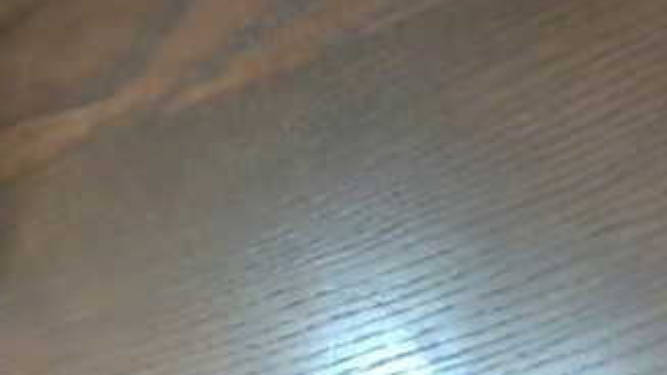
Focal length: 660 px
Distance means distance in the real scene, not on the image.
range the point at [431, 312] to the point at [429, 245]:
0.025 m.
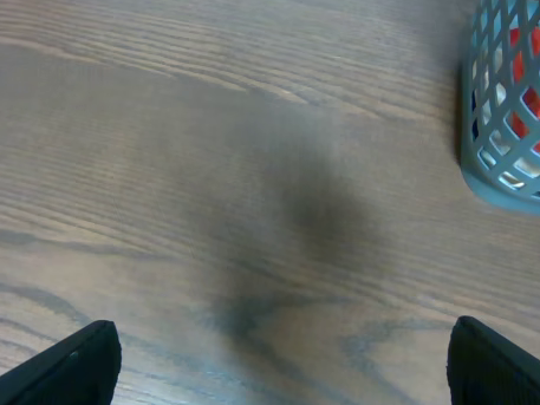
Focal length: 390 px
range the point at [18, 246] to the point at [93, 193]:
0.072 m.
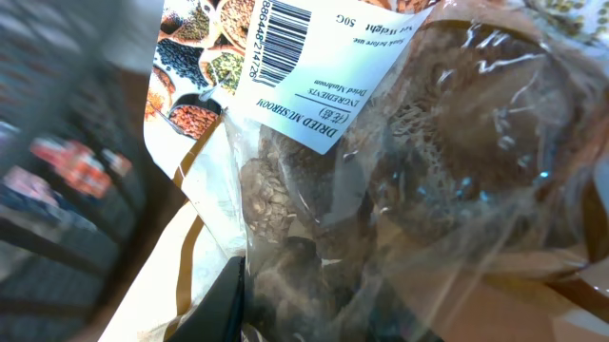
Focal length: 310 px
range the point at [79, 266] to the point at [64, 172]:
0.117 m.
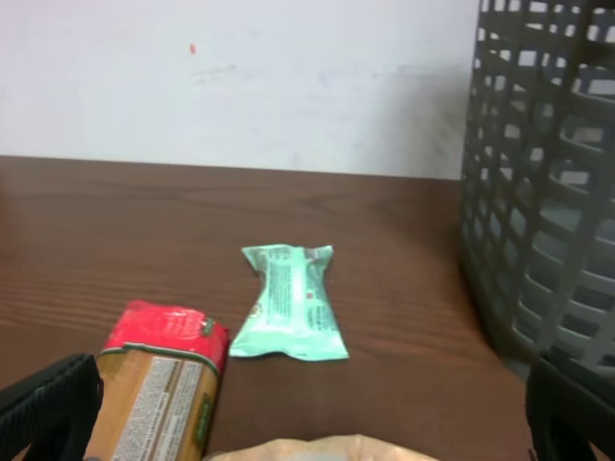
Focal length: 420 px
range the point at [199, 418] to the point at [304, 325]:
0.101 m.
